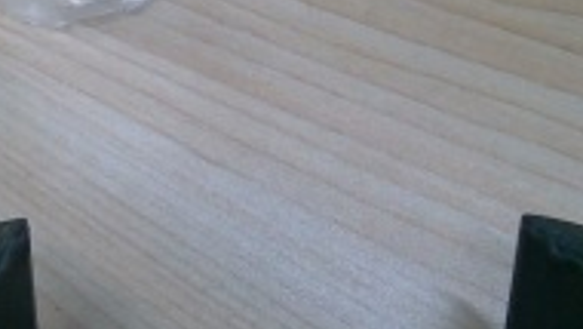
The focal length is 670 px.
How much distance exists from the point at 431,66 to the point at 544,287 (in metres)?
0.065

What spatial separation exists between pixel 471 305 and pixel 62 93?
83 mm

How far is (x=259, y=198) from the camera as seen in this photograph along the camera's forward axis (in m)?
0.117

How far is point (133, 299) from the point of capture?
104mm

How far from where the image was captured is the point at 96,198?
11.4 cm

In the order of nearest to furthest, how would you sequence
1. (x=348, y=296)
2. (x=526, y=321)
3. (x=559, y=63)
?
(x=526, y=321), (x=348, y=296), (x=559, y=63)

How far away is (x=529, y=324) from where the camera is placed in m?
0.086

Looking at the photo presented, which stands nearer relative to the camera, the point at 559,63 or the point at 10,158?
the point at 10,158

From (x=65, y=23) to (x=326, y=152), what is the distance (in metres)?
0.060

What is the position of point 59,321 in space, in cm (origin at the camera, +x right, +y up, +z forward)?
(-3.7, -2.5, 10.1)

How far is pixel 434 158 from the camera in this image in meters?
0.125

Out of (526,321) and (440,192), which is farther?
(440,192)

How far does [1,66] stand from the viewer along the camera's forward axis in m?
0.128

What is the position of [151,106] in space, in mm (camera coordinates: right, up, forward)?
(-27, 11, 126)

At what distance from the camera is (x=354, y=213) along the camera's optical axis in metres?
0.117

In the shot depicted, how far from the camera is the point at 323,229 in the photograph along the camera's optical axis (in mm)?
115

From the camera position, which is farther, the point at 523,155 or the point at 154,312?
the point at 523,155

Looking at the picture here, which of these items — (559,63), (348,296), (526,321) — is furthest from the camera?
(559,63)

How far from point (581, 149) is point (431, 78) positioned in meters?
0.030

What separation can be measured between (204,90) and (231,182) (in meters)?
0.022

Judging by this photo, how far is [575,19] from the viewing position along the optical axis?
5.83 inches

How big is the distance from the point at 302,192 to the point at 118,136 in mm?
35

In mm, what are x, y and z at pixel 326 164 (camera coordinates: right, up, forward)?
(6, 0, 122)
